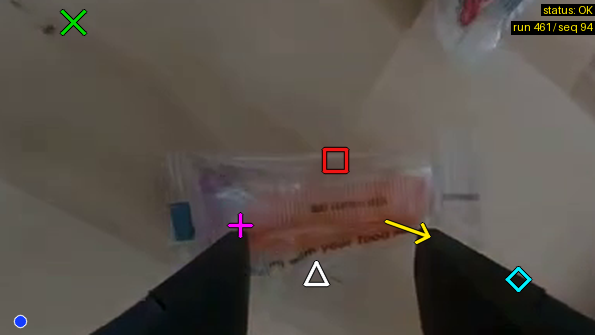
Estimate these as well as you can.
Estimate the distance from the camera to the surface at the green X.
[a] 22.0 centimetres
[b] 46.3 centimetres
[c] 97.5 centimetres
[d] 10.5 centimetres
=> d
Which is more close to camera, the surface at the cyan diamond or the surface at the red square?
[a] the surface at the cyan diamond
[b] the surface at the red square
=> a
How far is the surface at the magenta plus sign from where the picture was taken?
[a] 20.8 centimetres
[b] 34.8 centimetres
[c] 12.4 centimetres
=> c
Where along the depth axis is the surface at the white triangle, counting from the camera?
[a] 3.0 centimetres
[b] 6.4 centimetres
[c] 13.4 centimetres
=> c
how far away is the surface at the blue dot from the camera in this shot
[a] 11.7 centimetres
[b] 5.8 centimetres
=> a
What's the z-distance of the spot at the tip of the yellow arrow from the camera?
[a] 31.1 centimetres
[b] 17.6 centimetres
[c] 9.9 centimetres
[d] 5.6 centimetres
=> c
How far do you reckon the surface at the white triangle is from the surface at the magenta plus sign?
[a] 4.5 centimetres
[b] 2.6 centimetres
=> b
